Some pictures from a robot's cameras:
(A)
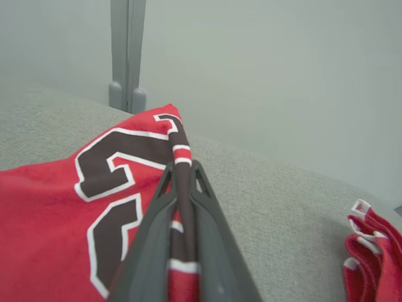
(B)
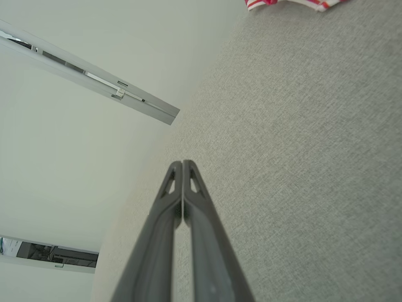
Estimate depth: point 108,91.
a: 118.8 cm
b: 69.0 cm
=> b: 69.0 cm
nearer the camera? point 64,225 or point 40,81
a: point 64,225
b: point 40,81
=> b: point 40,81
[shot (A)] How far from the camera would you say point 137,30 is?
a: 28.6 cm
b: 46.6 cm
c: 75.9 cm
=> b: 46.6 cm
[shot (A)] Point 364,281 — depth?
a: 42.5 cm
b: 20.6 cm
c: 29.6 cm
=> b: 20.6 cm
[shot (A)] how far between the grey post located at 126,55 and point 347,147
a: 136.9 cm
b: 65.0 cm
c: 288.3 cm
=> b: 65.0 cm
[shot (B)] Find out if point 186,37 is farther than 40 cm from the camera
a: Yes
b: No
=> a: Yes
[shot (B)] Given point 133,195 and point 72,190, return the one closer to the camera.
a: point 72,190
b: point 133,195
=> b: point 133,195
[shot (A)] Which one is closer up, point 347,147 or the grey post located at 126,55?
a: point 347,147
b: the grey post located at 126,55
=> b: the grey post located at 126,55
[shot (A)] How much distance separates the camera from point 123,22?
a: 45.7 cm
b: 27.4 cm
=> a: 45.7 cm
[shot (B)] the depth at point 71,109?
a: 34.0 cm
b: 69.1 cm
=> b: 69.1 cm
